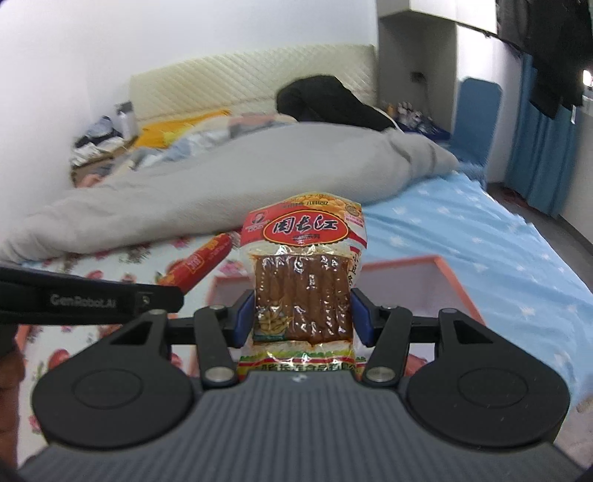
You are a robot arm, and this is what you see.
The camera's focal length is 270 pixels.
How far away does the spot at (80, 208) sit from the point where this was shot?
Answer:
The spot at (80, 208) sits about 66.1 centimeters away.
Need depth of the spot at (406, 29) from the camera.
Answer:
About 155.0 centimeters.
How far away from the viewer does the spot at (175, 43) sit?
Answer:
Depth: 153.0 centimeters.
